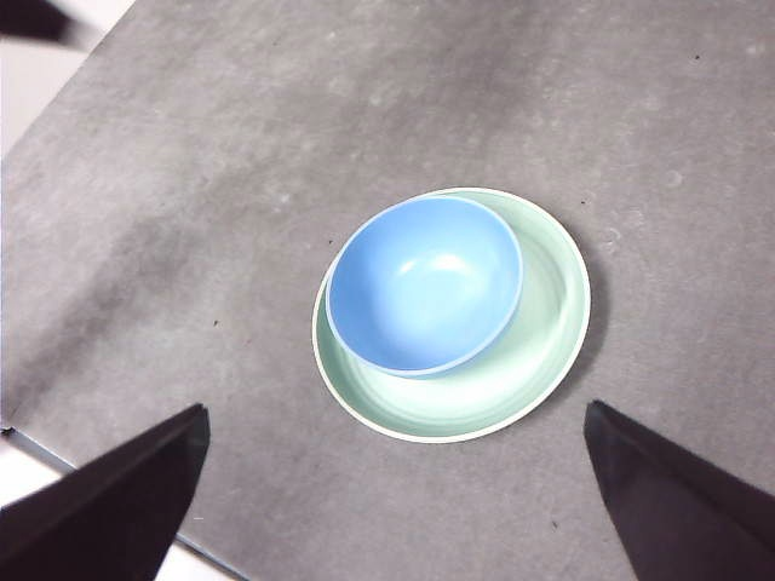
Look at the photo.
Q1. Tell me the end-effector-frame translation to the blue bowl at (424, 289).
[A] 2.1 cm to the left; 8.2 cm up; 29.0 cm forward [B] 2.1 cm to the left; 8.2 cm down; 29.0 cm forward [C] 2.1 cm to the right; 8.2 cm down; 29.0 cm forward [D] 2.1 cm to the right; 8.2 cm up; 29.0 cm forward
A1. C

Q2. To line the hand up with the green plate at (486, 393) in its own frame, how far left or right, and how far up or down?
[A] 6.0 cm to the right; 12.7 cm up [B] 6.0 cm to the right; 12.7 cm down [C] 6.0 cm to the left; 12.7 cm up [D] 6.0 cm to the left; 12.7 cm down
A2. B

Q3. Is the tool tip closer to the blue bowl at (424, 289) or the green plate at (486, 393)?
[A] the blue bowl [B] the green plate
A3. B

